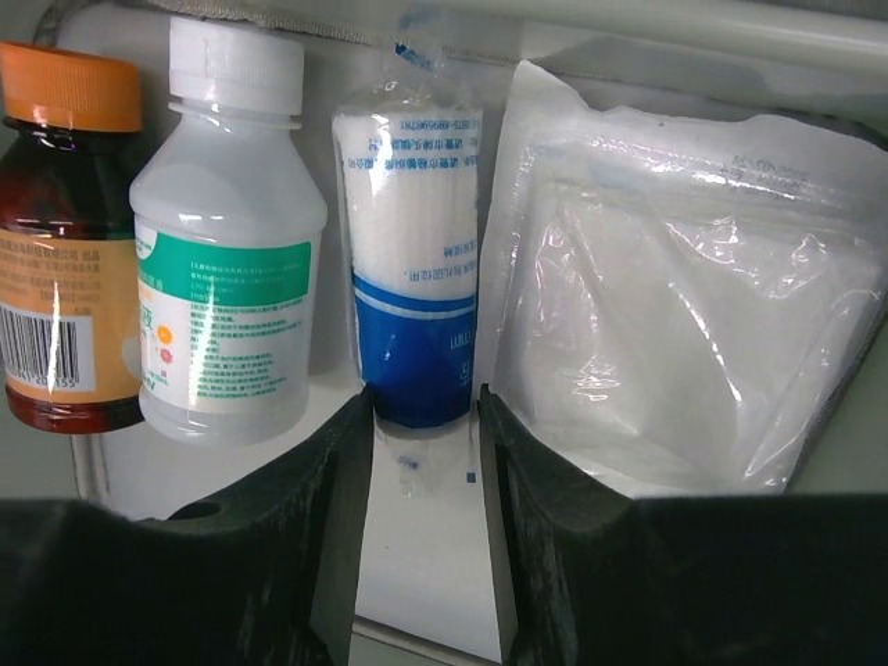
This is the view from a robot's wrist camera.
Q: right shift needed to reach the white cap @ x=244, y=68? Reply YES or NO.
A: NO.
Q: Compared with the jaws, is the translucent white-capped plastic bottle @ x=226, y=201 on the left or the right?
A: left
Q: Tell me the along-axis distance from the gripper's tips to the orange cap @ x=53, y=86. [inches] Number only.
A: 1.7
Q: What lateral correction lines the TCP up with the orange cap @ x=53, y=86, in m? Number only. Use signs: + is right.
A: -0.085
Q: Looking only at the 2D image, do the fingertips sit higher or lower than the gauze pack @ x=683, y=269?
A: Lower.
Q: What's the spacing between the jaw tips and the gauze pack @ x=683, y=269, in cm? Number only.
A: 7.4
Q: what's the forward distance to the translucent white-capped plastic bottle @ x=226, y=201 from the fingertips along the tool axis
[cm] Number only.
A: 2.0
